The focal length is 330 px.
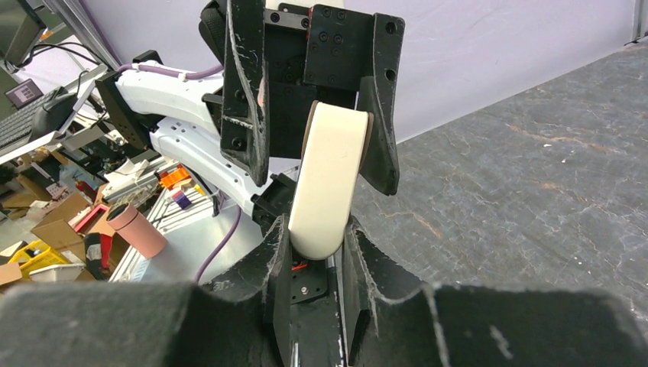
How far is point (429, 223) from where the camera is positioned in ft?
1.666

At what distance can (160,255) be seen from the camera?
0.786m

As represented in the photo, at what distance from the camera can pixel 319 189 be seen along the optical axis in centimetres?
12.8

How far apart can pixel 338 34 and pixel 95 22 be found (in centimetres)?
64.6

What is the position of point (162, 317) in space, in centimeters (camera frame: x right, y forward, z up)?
(-1.5, 3.2, -1.3)

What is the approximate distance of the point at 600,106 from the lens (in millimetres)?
540

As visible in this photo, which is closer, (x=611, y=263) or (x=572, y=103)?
(x=611, y=263)

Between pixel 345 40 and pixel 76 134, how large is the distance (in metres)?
0.774

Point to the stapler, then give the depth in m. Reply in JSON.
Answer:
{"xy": [328, 180], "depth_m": 0.128}

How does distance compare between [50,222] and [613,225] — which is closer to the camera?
[613,225]

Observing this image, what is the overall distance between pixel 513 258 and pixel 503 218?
0.228 ft

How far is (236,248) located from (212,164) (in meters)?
0.249

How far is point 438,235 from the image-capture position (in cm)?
48.3

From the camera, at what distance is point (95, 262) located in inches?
30.20

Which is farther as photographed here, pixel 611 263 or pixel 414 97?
pixel 414 97

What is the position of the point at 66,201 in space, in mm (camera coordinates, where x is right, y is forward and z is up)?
(-2016, 2574, -132)

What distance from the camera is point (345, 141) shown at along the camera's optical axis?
13.0 cm

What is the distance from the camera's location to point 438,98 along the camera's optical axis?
750 mm
